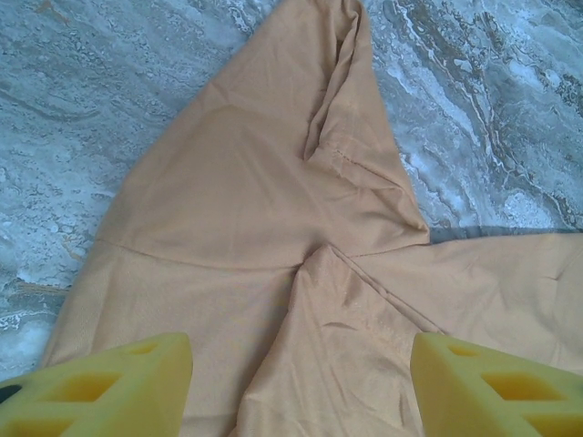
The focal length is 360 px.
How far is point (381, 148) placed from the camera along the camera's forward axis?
8.35 inches

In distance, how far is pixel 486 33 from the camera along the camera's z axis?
26.0 centimetres

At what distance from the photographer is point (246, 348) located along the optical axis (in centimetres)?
18.5

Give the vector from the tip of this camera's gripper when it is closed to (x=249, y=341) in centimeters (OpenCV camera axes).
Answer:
(-2.6, 2.9, 9.3)

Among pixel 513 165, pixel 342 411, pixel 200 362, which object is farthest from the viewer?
pixel 513 165

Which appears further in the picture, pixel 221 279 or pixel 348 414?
pixel 348 414

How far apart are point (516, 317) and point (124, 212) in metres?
0.264

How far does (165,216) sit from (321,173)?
8.8 centimetres

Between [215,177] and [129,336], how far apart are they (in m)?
0.086

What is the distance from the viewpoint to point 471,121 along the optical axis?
0.249 metres

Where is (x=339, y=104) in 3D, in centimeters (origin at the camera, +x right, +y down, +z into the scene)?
(2.4, -6.5, 20.1)

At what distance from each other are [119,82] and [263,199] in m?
0.090

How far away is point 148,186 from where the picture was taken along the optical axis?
0.173 m

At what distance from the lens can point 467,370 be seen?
6.9 cm

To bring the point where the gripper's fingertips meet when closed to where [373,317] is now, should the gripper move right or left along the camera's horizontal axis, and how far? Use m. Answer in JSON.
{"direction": "right", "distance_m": 0.045}

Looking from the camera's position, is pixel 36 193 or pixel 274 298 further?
pixel 274 298

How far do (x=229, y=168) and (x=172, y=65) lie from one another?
0.194 ft

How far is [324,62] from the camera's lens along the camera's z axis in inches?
8.28

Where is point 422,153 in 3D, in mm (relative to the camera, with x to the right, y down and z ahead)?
(82, -43, 233)

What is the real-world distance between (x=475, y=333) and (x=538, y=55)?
221mm

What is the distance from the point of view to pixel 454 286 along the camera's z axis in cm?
23.5

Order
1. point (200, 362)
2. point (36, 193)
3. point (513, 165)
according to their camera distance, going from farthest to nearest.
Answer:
point (513, 165) → point (200, 362) → point (36, 193)

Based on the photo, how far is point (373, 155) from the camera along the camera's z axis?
0.209 m

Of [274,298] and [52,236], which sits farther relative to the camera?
[274,298]

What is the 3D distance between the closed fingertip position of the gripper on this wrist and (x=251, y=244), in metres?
0.102

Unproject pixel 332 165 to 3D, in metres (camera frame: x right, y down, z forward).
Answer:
(0.021, -0.030, 0.202)

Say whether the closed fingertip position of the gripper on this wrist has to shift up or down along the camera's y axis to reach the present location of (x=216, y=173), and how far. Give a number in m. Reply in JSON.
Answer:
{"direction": "up", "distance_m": 0.059}
